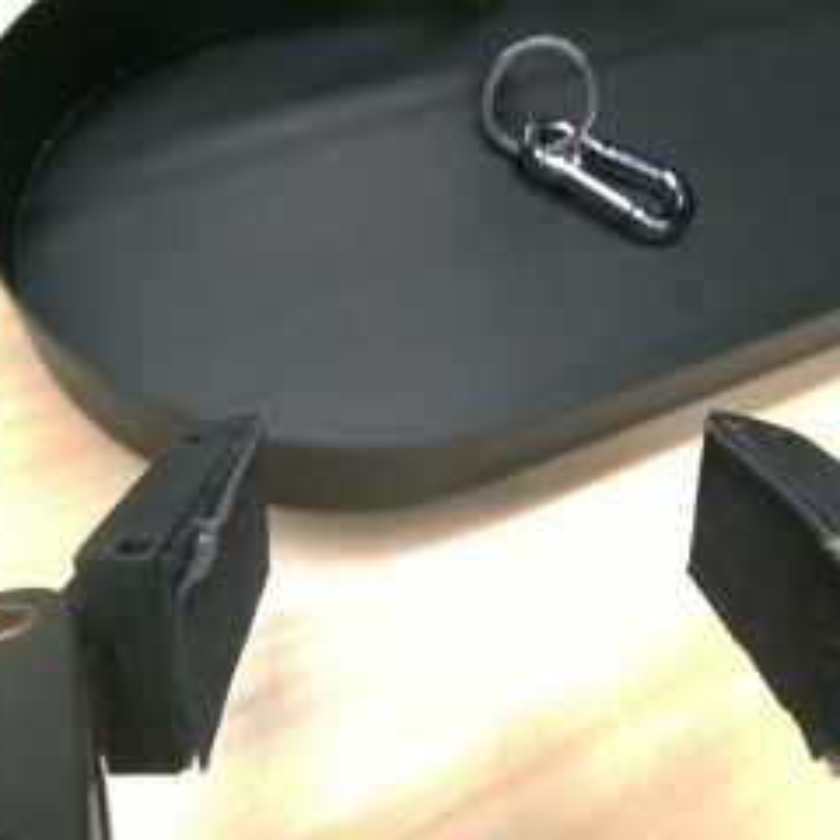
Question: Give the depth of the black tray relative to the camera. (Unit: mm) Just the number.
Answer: 182

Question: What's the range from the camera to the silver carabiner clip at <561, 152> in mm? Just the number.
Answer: 199

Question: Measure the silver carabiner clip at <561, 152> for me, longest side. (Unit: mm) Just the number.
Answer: 48

